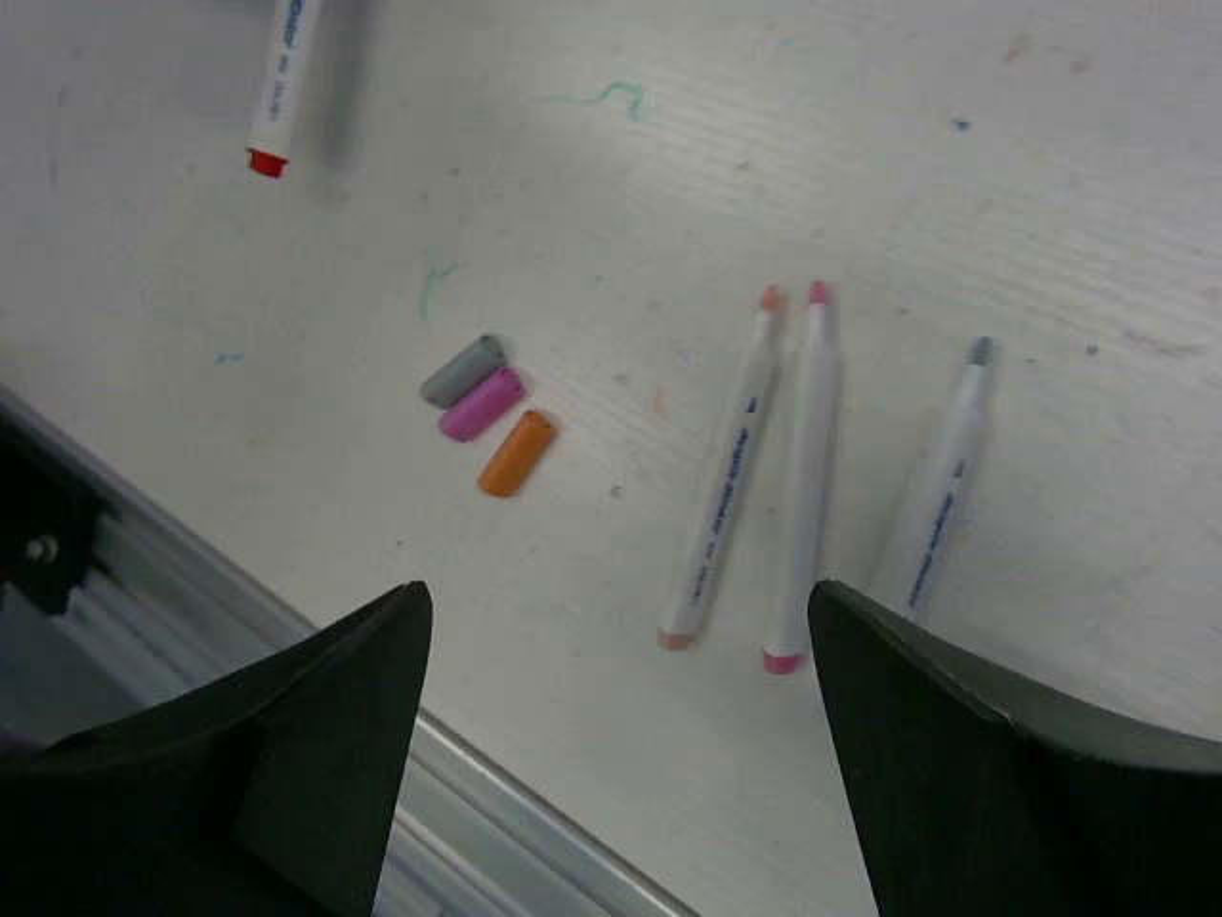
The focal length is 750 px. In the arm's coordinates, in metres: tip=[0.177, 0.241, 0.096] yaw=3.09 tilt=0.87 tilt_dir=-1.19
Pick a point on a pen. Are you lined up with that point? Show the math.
Pen: at (739, 430)
Where the gripper would land, going straight down: (748, 504)
Error right in the picture ≈ -0.001 m
Error up in the picture ≈ 0.022 m
Picture right, in the arm's axes = (cos(yaw), sin(yaw)) = (cos(3.09), sin(3.09)) = (-0.999, 0.052)
Picture up, in the arm's axes = (-sin(yaw), cos(yaw)) = (-0.052, -0.999)
Move = error right × picture right + error up × picture up = -0.001 × (-0.999, 0.052) + 0.022 × (-0.052, -0.999) = (0.000, -0.022) m
Goal = tip + move = (0.177, 0.241) + (0.000, -0.022) = (0.177, 0.219) m
Length of the move = √(0.000² + (-0.022)²) = 0.022 m
Lined up (within 0.02 m)? 0.022 ≥ 0.02, so no
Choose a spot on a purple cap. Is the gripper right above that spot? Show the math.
Purple cap: at (503, 390)
Where the gripper would land, going straight down: (748, 504)
Error right in the picture ≈ -0.082 m
Error up in the picture ≈ 0.034 m
Picture right, in the arm's axes = (cos(yaw), sin(yaw)) = (cos(3.09), sin(3.09)) = (-0.999, 0.052)
Picture up, in the arm's axes = (-sin(yaw), cos(yaw)) = (-0.052, -0.999)
Move = error right × picture right + error up × picture up = -0.082 × (-0.999, 0.052) + 0.034 × (-0.052, -0.999) = (0.080, -0.038) m
Goal = tip + move = (0.177, 0.241) + (0.080, -0.038) = (0.257, 0.203) m
Length of the move = √(0.080² + (-0.038)²) = 0.089 m
Lined up (within 0.02 m)? 0.089 ≥ 0.02, so no
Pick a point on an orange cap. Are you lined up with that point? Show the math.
Orange cap: at (531, 434)
Where the gripper would land, going straight down: (748, 504)
Error right in the picture ≈ -0.071 m
Error up in the picture ≈ 0.019 m
Picture right, in the arm's axes = (cos(yaw), sin(yaw)) = (cos(3.09), sin(3.09)) = (-0.999, 0.052)
Picture up, in the arm's axes = (-sin(yaw), cos(yaw)) = (-0.052, -0.999)
Move = error right × picture right + error up × picture up = -0.071 × (-0.999, 0.052) + 0.019 × (-0.052, -0.999) = (0.070, -0.023) m
Goal = tip + move = (0.177, 0.241) + (0.070, -0.023) = (0.247, 0.218) m
Length of the move = √(0.070² + (-0.023)²) = 0.074 m
Lined up (within 0.02 m)? 0.074 ≥ 0.02, so no
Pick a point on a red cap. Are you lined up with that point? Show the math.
Red cap: at (264, 163)
Where the gripper would land, going straight down: (748, 504)
Error right in the picture ≈ -0.162 m
Error up in the picture ≈ 0.111 m
Picture right, in the arm's axes = (cos(yaw), sin(yaw)) = (cos(3.09), sin(3.09)) = (-0.999, 0.052)
Picture up, in the arm's axes = (-sin(yaw), cos(yaw)) = (-0.052, -0.999)
Move = error right × picture right + error up × picture up = -0.162 × (-0.999, 0.052) + 0.111 × (-0.052, -0.999) = (0.156, -0.119) m
Goal = tip + move = (0.177, 0.241) + (0.156, -0.119) = (0.333, 0.122) m
Length of the move = √(0.156² + (-0.119)²) = 0.196 m
Lined up (within 0.02 m)? 0.196 ≥ 0.02, so no
